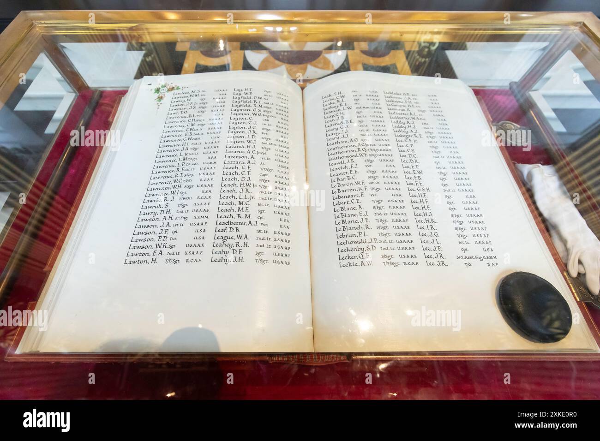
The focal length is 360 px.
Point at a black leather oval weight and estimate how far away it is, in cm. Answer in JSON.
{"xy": [534, 307], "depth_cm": 40.1}
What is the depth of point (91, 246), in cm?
44.4
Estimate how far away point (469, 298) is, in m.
0.41
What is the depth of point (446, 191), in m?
0.49
